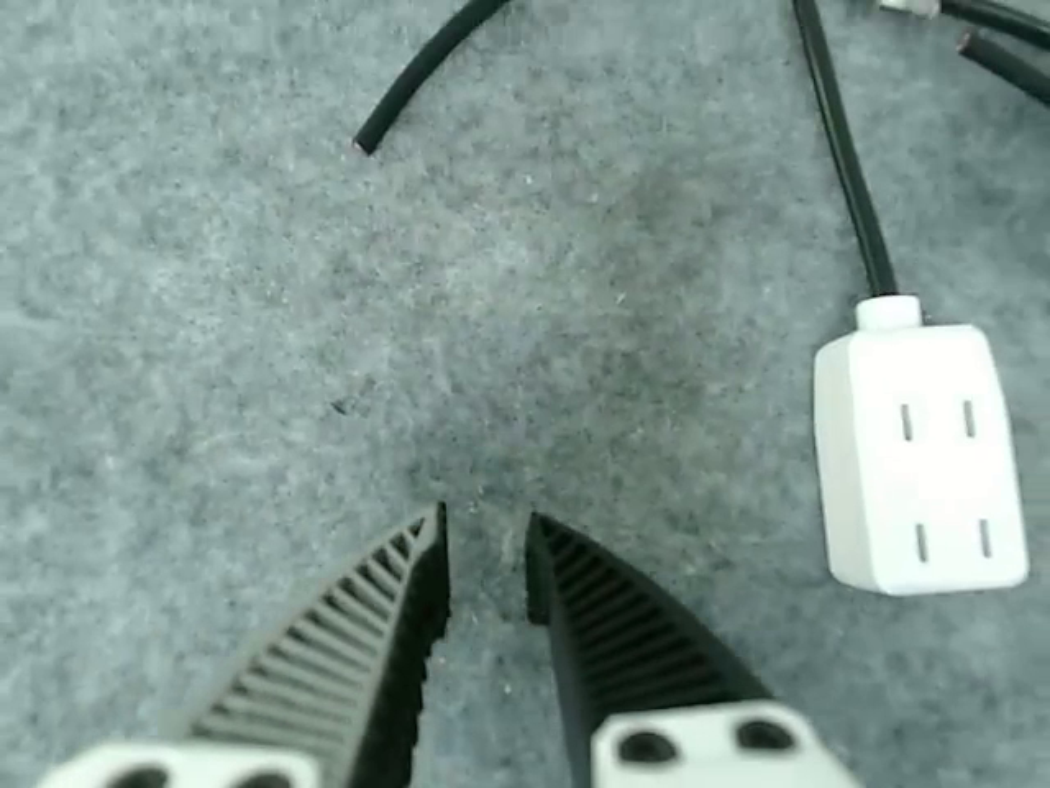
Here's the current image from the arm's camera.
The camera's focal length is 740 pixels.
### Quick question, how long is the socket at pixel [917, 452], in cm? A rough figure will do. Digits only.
5

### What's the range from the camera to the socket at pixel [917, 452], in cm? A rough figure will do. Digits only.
12

